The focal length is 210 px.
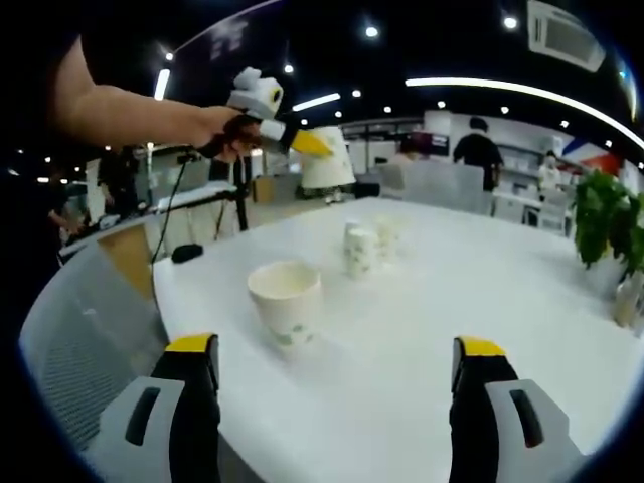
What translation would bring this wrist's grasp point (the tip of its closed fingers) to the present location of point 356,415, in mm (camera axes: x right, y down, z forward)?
(11, 98, 18)

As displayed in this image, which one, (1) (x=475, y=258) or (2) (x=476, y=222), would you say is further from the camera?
(2) (x=476, y=222)

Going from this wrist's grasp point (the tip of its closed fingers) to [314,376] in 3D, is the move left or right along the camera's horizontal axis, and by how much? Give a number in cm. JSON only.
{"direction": "left", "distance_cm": 3.0}

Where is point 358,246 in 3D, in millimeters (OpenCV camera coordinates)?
(44, 2, 354)

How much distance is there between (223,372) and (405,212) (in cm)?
88.6

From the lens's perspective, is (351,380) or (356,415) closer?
(356,415)

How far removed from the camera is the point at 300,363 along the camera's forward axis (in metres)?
0.207

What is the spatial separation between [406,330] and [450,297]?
11.8cm

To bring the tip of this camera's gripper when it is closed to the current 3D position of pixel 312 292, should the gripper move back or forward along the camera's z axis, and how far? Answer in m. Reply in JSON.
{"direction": "forward", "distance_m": 0.061}

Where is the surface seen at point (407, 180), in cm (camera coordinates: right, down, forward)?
(43.4, -37.2, 114.7)

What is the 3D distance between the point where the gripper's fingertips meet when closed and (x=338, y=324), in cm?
15.1

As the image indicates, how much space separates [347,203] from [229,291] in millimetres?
851

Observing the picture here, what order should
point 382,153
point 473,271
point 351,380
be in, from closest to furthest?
point 351,380, point 473,271, point 382,153

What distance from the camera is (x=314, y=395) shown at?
167 millimetres

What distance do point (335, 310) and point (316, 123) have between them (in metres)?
5.622

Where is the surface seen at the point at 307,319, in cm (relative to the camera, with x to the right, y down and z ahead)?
(-2.4, 7.2, 19.7)

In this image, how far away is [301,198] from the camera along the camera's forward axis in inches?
203.71

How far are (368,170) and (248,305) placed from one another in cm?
564.5

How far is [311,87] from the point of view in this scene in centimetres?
351.8

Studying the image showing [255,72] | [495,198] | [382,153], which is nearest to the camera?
[255,72]

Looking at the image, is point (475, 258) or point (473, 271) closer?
point (473, 271)

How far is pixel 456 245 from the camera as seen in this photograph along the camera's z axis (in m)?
0.526

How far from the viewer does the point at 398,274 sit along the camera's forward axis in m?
0.394

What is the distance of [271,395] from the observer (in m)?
0.164

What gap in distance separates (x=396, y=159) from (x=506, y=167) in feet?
10.342

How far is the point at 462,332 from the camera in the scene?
230mm

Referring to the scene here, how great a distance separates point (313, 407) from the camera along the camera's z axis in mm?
155
